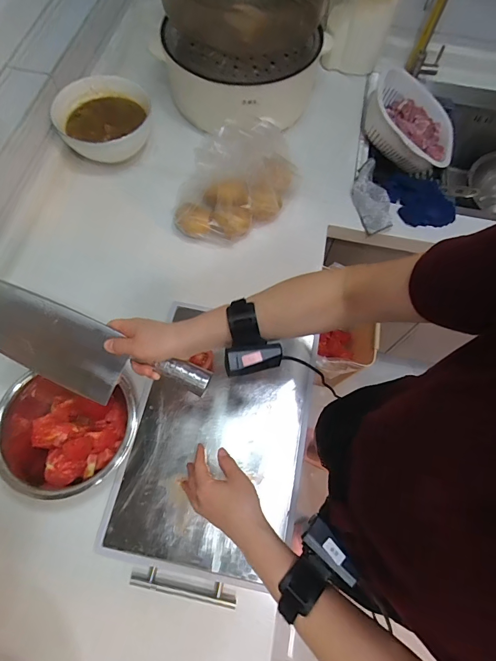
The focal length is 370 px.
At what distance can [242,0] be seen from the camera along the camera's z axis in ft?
2.508

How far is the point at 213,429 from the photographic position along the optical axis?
583 mm

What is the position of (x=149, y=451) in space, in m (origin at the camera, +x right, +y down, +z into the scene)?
(-0.152, 0.185, 0.562)

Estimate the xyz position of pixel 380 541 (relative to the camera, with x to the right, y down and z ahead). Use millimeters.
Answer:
(147, 233, 404)

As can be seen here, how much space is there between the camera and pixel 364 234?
75.4 cm

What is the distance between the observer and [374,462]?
43.6 cm

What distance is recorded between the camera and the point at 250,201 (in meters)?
0.673

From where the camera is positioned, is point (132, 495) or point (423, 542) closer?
point (423, 542)

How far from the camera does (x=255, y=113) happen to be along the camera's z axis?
2.465ft

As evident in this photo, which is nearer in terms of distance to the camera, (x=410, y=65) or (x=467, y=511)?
(x=467, y=511)

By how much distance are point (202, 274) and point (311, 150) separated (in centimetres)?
52.7

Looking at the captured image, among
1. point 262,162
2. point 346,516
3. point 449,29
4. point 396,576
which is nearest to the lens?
point 396,576

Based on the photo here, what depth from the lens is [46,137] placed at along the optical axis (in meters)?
0.706

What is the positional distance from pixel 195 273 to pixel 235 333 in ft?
1.491

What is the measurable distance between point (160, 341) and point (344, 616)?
0.339 m

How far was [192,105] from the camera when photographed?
77.6 centimetres

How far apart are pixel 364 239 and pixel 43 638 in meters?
0.832

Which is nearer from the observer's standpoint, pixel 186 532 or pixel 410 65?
pixel 186 532

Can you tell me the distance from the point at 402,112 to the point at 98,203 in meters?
0.686

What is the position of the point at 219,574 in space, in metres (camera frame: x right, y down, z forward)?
(-0.039, 0.334, 0.502)

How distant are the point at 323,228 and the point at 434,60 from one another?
1.581ft

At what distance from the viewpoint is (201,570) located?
50.4cm

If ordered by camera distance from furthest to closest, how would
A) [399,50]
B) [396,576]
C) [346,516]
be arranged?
1. [399,50]
2. [346,516]
3. [396,576]
